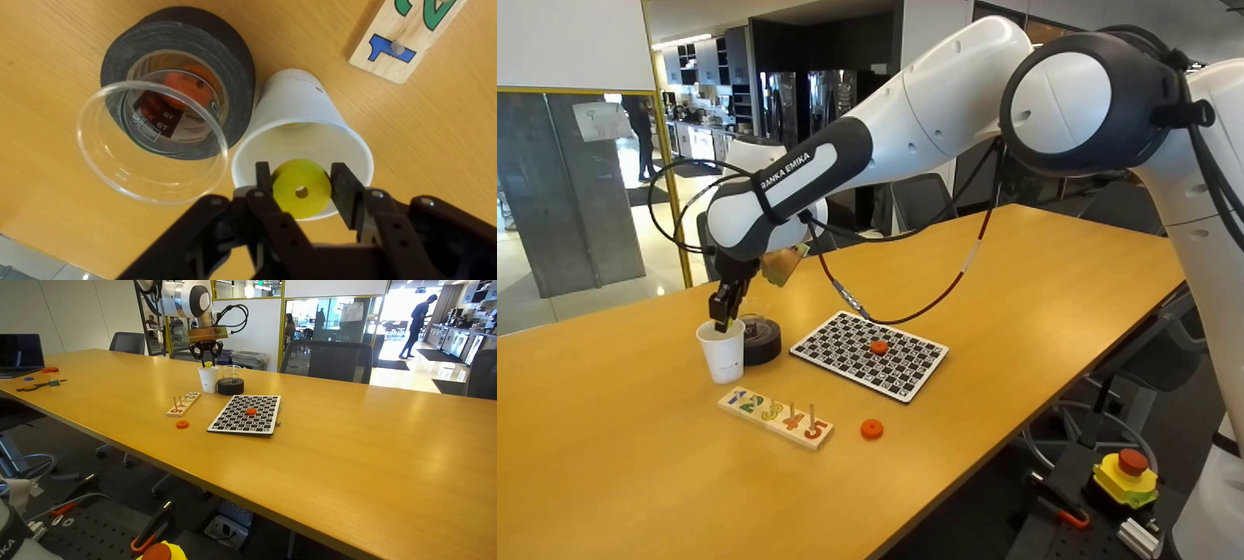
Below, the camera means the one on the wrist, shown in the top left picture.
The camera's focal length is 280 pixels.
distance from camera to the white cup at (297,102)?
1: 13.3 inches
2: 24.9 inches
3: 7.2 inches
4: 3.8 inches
3
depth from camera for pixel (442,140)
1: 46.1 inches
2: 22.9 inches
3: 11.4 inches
3
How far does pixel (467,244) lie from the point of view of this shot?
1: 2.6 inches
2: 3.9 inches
2
